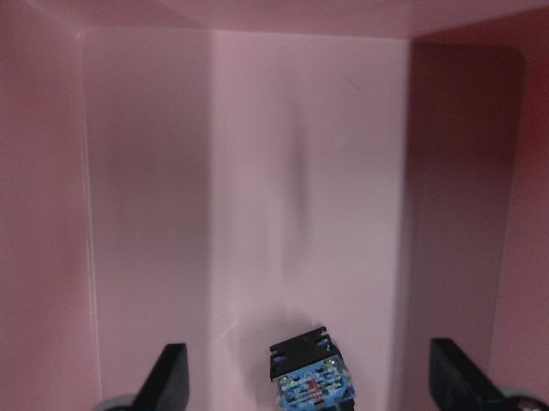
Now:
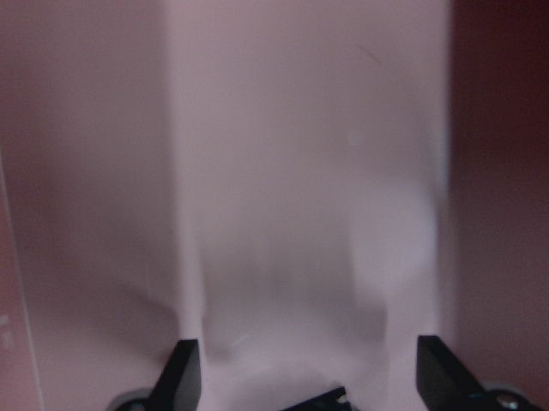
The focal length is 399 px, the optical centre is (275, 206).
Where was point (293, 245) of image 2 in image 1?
[293, 216]
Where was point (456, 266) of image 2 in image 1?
[410, 238]
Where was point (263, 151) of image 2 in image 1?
[275, 148]
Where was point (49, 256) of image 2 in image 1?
[116, 216]
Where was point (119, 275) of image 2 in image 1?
[166, 233]
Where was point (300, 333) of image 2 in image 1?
[295, 283]
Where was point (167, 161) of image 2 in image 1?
[206, 151]
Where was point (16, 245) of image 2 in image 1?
[93, 207]
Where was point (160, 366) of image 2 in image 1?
[190, 304]
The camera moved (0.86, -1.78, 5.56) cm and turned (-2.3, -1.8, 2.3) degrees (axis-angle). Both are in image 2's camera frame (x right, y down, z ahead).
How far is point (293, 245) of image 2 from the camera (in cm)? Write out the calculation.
Same point in image 1: (293, 216)
Lens distortion: small
Corrected for the turn = (293, 216) rotated by (2.3, 1.8, -2.3) degrees = (306, 199)
Disparity in y = 199 - 245 = -46 px
Pixels from centre = 199 - 206 = -7 px
Depth = (focal length * move down - pixels from centre * move ahead) / disparity = (399 * (-1.78) - (-7) * 5.56) / (-46) = (-710.22 - (-38.92)) / (-46) = -671.3 / (-46) = 14.6 cm
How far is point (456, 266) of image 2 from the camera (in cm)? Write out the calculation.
Same point in image 1: (410, 238)
Lens distortion: small
Corrected for the turn = (410, 238) rotated by (2.3, 1.8, -2.3) degrees = (425, 216)
Disparity in y = 216 - 266 = -50 px
Pixels from centre = 216 - 206 = 10 px
Depth = (focal length * move down - pixels from centre * move ahead) / disparity = (399 * (-1.78) - 10 * 5.56) / (-50) = (-710.22 - 55.6) / (-50) = -765.82 / (-50) = 15.3 cm
